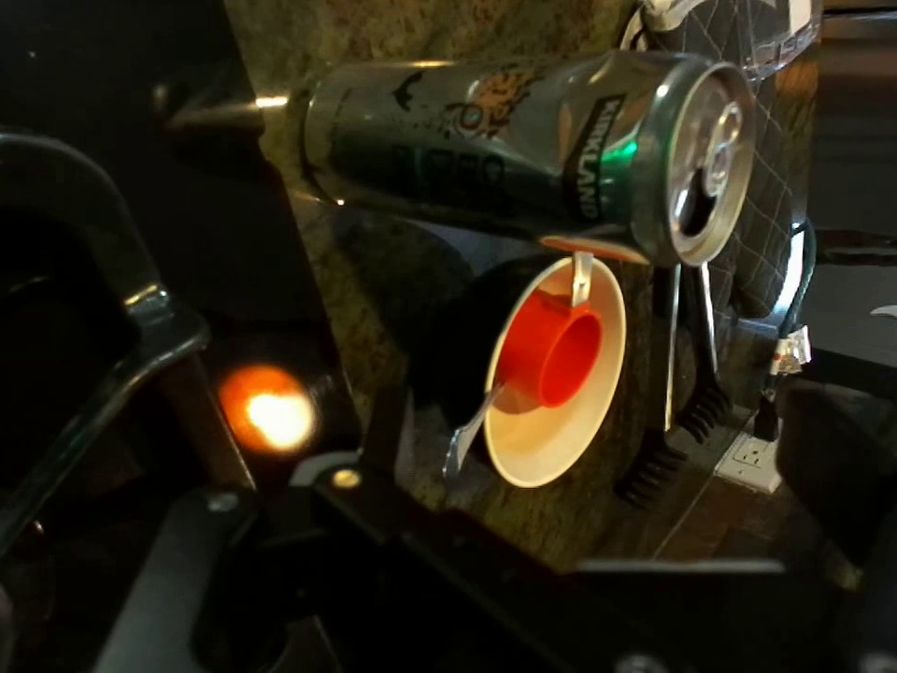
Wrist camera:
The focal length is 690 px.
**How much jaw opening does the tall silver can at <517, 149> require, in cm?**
Around 5.4 centimetres across.

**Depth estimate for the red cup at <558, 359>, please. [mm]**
That's 336 millimetres.

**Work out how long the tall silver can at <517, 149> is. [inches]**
It comes to about 6.3 inches.

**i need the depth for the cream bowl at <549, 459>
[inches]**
Around 13.4 inches.

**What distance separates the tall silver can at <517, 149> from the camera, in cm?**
I'd estimate 19.5 centimetres.

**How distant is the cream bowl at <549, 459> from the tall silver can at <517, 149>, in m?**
~0.187 metres

